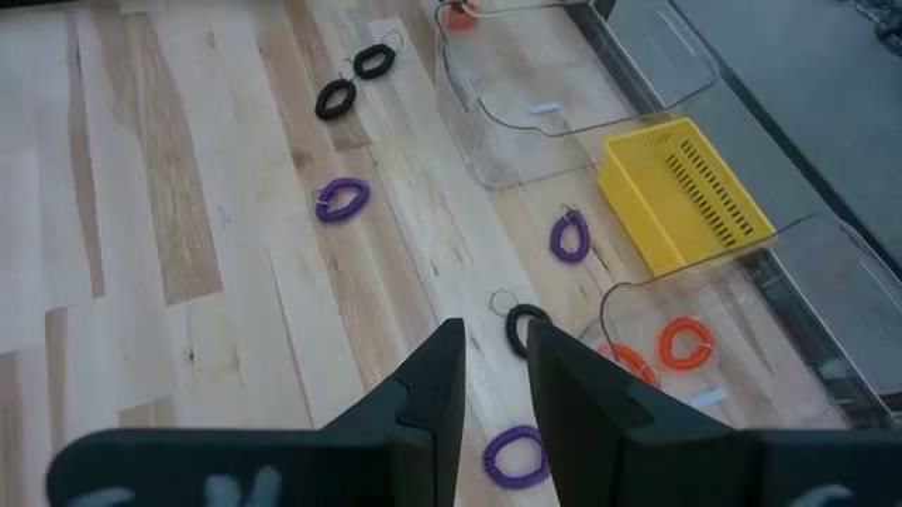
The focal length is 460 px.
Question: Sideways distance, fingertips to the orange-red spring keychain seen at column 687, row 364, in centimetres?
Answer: Right 19.8cm.

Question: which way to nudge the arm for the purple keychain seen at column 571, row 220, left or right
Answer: Right.

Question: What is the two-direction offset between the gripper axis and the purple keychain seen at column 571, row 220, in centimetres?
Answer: Right 10.9cm, down 7.4cm.

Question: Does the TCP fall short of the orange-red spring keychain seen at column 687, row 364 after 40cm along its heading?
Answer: Nope.

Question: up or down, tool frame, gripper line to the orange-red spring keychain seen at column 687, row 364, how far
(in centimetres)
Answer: Down 17.9cm.

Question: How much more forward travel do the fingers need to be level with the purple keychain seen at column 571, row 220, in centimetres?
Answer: 35.4cm.

